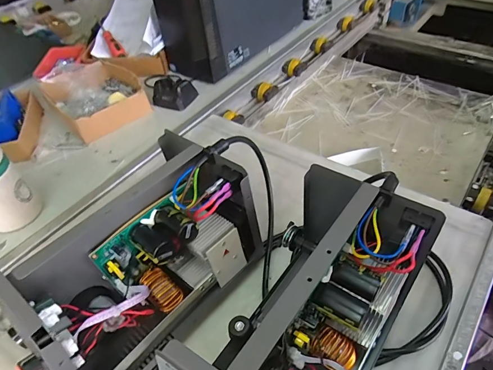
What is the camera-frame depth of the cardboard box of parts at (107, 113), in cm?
80.1
